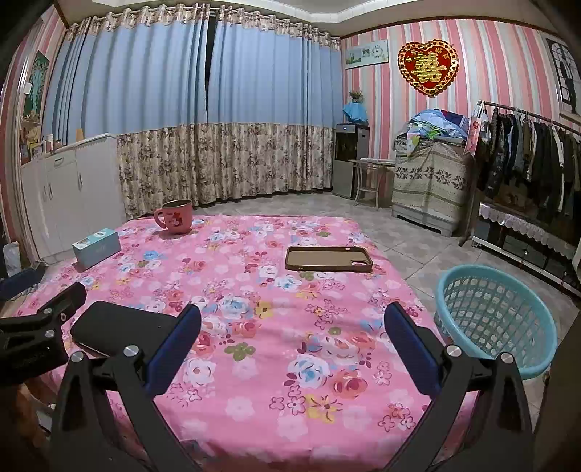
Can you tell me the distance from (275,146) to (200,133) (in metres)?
0.962

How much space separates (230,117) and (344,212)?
5.456ft

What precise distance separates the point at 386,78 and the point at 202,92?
2257 millimetres

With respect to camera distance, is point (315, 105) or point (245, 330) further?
point (315, 105)

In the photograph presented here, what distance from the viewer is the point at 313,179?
3069mm

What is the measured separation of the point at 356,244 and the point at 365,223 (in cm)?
167.2

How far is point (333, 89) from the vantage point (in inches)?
106.14

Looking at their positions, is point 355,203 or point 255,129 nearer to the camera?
point 255,129

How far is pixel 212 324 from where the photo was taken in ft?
0.771

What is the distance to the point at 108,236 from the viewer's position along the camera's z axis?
36.4 centimetres

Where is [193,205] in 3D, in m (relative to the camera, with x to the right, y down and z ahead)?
(-1.110, -0.375, 2.344)

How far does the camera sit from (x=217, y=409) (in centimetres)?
14.1

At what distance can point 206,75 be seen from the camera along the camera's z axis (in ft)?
6.126

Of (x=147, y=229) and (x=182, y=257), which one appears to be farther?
(x=147, y=229)

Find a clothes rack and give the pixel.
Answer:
[527, 156]

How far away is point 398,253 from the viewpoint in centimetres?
145.4

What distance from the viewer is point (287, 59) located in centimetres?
221.8

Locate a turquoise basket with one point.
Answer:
(496, 316)

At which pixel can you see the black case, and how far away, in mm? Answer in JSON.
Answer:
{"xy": [120, 327], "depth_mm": 184}

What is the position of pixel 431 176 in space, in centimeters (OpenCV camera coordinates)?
(129.4, -57.8, 173.3)
